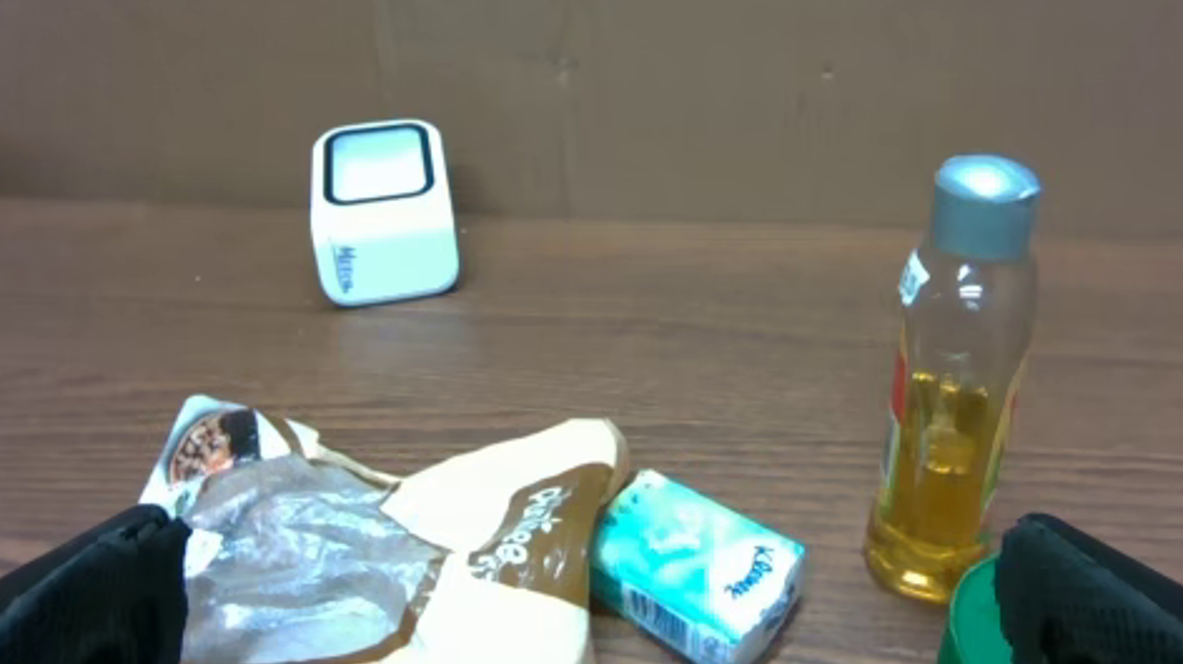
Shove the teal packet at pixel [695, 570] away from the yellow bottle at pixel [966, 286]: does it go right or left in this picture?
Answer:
left
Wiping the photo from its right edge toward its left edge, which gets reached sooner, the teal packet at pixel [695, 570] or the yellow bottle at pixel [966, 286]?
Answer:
the yellow bottle
